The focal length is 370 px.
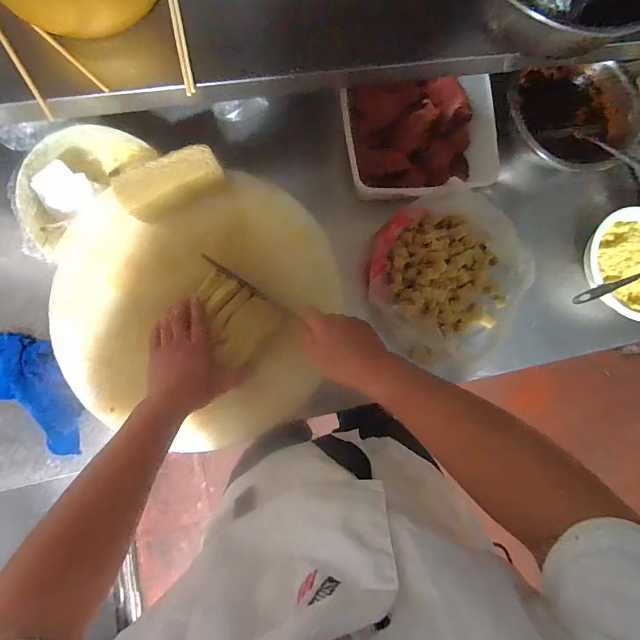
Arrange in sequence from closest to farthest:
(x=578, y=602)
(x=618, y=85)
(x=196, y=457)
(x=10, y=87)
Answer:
(x=578, y=602)
(x=10, y=87)
(x=618, y=85)
(x=196, y=457)

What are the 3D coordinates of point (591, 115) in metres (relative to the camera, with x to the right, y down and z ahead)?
(0.567, -0.428, 0.720)

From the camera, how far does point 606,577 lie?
27.6 cm

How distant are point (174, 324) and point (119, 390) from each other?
150 mm

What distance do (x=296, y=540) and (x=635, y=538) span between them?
10.38 inches

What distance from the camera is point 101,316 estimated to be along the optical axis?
614 millimetres

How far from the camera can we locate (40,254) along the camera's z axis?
23.16 inches

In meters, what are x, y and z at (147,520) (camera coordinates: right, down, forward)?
(-0.600, 0.686, 1.394)

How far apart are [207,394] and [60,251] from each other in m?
0.335

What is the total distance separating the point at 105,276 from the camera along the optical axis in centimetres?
61.5

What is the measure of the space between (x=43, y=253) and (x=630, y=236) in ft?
3.509

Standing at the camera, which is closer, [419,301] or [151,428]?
[151,428]

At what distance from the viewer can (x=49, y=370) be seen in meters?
0.647

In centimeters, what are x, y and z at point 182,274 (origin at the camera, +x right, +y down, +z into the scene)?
(-23.9, -8.4, 65.2)

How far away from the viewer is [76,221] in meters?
0.604

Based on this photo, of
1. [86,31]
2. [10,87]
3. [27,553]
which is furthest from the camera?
[10,87]

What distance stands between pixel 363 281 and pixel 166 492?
1188 millimetres

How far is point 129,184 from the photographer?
1.757 ft

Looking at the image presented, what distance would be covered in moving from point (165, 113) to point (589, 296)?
0.879 m

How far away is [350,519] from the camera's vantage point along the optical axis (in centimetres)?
35.8

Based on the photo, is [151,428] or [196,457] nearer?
[151,428]

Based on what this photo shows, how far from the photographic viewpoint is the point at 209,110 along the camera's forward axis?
683 millimetres

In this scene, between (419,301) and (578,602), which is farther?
(419,301)
